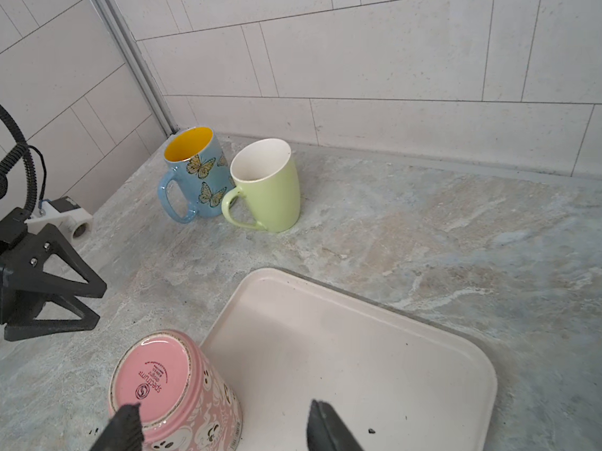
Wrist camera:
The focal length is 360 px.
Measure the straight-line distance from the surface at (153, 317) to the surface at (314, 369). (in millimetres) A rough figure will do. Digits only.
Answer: 234
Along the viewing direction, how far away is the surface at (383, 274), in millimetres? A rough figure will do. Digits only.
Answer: 442
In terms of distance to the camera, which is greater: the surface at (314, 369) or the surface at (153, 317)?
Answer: surface at (153, 317)
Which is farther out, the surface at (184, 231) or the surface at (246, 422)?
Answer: surface at (184, 231)
